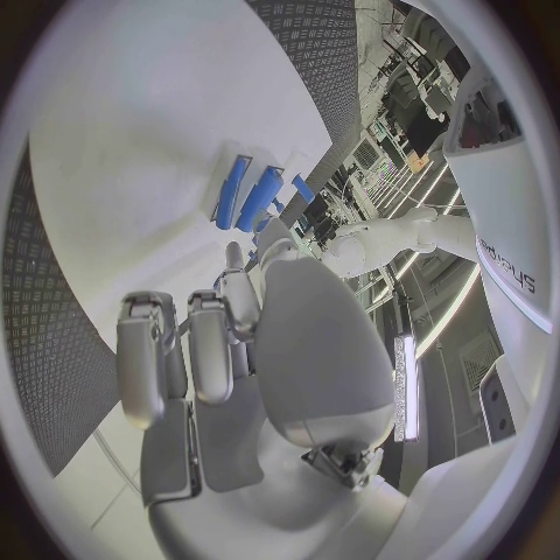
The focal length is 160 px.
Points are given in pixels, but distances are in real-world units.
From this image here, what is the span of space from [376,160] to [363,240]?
259.5 centimetres

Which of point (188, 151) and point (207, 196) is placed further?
point (207, 196)

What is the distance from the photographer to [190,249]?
0.511 ft

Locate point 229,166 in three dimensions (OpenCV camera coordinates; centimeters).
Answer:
(-3.4, -6.7, 10.2)

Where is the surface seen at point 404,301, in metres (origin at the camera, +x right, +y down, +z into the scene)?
(0.626, 0.086, 0.609)

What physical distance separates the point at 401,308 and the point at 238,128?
850 mm

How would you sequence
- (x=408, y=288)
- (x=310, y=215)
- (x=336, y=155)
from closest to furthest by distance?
(x=336, y=155) < (x=310, y=215) < (x=408, y=288)

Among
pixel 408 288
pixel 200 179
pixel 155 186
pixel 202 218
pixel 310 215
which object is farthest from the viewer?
pixel 408 288

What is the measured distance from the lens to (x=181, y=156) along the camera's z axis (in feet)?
0.246

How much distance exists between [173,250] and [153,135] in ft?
0.309

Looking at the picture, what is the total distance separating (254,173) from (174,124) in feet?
0.256

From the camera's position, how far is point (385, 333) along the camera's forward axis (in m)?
2.355

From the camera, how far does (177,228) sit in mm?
117

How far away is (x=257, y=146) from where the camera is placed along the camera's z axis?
4.84 inches

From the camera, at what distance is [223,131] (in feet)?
0.280

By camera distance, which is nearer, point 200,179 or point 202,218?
point 200,179

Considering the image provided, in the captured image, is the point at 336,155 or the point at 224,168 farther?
the point at 336,155

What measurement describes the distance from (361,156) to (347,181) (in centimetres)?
210.6

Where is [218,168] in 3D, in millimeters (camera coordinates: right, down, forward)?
(-44, -69, 105)

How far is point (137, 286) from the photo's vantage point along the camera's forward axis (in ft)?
0.374

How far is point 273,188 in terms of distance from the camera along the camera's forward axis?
14.0cm

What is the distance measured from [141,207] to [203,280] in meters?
0.185

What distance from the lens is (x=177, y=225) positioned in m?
0.115
